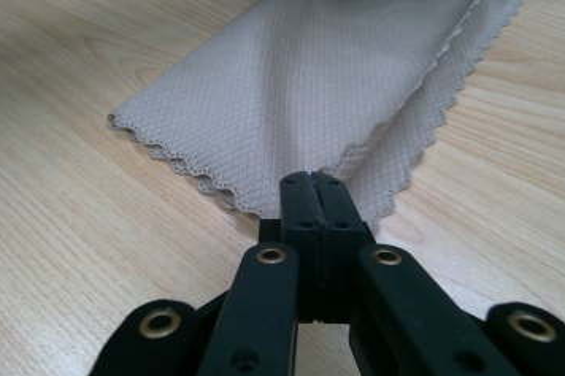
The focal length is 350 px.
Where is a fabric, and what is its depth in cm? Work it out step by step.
Pixel: (315, 91)
Endpoints: (115, 111), (443, 111)
Size in pixels = 443 - 115 = 328 px
Physical size ≈ 14.9 cm
Depth = focal length * physical size / size in pixels = 350 * 14.9 / 328 = 15.9 cm
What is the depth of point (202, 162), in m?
0.14
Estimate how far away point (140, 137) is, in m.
0.15
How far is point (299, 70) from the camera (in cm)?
17.3
